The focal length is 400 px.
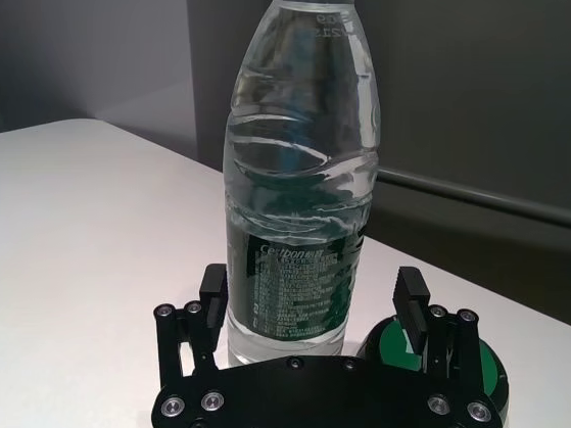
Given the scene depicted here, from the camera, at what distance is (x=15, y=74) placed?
30.56 inches

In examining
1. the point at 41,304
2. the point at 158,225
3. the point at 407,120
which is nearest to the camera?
the point at 41,304

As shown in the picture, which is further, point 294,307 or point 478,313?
point 478,313

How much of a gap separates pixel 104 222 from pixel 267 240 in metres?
0.291

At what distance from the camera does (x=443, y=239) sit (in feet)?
2.552

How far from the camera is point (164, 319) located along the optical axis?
13.2 cm

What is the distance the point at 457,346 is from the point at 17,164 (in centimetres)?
55.7

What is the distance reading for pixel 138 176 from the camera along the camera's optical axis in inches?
19.36

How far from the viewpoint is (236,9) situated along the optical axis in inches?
21.71

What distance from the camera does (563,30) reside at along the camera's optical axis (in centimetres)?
60.1

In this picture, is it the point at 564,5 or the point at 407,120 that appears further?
the point at 407,120

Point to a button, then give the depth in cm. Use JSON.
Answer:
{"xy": [490, 370], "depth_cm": 20.8}

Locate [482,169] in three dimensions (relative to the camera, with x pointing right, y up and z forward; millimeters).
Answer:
(366, 83, 746)

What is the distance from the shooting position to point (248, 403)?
3.99 inches

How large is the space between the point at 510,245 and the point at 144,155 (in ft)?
2.063

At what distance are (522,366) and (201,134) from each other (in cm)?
46.1

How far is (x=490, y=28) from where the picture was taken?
64.8 cm

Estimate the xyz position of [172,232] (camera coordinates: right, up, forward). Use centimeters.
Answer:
(-10.8, -1.8, 38.4)

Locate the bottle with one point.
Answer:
[302, 203]
